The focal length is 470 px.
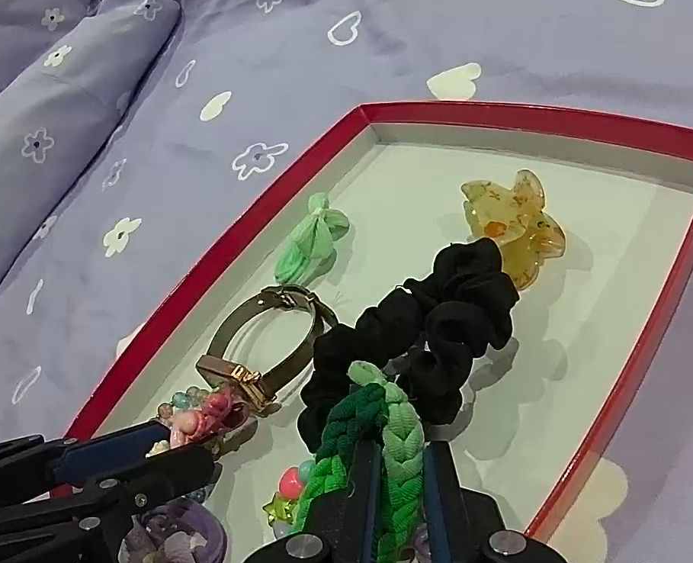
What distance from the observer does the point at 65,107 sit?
508mm

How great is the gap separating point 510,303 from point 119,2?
73.3 cm

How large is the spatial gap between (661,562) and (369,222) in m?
0.198

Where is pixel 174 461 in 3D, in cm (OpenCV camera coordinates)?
(-6.8, 6.7, 16.4)

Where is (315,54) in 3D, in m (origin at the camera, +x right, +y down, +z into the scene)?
(-0.031, -0.199, 0.378)

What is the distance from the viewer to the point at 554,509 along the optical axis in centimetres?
9.2

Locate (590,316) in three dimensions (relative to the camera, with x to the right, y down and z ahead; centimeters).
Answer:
(8.3, 1.1, 14.4)

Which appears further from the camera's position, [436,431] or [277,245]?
[277,245]

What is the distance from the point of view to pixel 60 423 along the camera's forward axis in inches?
9.93

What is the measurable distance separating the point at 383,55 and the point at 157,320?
0.248m

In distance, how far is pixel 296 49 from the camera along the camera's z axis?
39.9 centimetres

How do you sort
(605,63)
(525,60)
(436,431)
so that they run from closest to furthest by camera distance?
(436,431) < (605,63) < (525,60)

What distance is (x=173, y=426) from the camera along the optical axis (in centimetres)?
18.6

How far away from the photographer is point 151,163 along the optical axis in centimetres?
42.6

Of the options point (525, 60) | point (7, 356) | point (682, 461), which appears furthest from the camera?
point (7, 356)

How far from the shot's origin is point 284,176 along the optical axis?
26.7cm

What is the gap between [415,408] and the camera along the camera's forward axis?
5.30 inches

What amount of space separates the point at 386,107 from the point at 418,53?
8.0cm

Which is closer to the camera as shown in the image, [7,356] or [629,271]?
[629,271]

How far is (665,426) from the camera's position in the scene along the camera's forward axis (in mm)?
108

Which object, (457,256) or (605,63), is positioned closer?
(457,256)

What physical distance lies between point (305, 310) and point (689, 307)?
0.531 feet

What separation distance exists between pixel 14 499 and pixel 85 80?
55.9 centimetres
